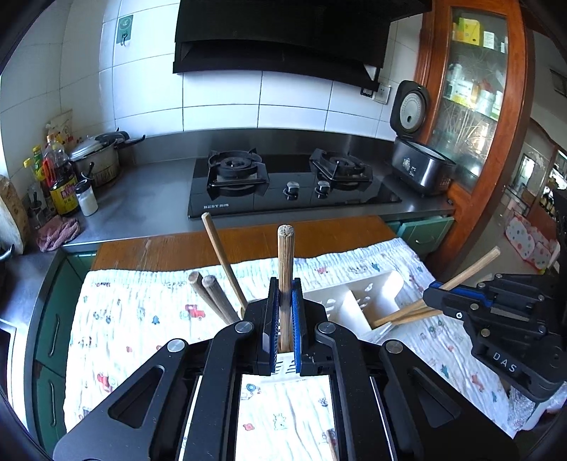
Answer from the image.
Find the depth of point x=389, y=115.
Answer: Looks like 100.2 centimetres.
From where this photo was taken, how far away is point x=184, y=159?
Answer: 83.9 centimetres or so.
what's the gap in depth from point x=417, y=387 to point x=434, y=115
Answer: Looks like 80.9 centimetres.
